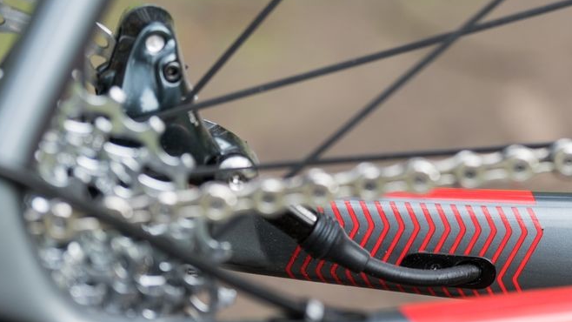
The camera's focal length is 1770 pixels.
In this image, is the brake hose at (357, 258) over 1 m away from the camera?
No.
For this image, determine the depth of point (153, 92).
46.9 cm.
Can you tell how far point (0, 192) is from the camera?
39.1 cm.
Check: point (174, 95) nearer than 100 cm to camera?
Yes.
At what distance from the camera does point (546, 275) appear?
52.9 cm.
